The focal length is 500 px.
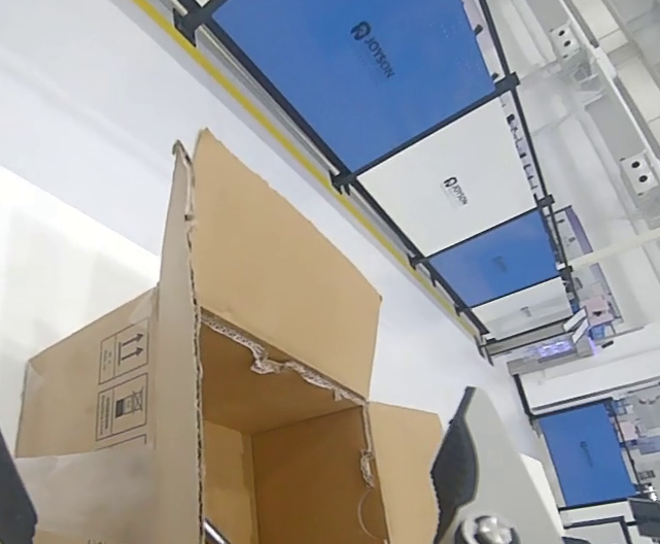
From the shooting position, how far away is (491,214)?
404.8 centimetres

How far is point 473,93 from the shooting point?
3052 millimetres

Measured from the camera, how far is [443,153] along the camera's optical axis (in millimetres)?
3399

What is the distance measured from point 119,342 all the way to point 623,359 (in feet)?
24.303

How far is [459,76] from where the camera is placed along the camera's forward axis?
2.940 m

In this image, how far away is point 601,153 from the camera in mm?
6922

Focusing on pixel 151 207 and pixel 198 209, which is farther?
pixel 151 207

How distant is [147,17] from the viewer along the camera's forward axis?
2.103m

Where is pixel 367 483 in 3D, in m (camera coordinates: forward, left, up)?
(0.492, -0.041, -0.215)

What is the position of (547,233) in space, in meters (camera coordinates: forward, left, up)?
(4.381, -1.671, 0.271)

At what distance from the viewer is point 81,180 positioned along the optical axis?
1369 millimetres

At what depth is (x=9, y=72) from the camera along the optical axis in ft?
4.228

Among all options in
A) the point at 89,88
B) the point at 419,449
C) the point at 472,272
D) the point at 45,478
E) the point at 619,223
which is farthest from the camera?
the point at 619,223

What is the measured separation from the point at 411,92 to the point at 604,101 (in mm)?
4914

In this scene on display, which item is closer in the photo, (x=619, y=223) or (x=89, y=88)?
(x=89, y=88)

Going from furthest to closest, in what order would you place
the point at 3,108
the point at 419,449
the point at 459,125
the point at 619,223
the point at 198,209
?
the point at 619,223
the point at 459,125
the point at 3,108
the point at 419,449
the point at 198,209

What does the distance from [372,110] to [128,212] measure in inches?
72.69

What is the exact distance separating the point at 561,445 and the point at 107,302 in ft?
23.347

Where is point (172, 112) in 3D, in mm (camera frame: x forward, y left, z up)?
(1984, 616, 629)

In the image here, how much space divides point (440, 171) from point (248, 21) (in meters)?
1.620

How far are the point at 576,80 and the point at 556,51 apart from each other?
0.432m

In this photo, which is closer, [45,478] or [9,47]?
[45,478]

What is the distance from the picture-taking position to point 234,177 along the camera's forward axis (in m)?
0.375
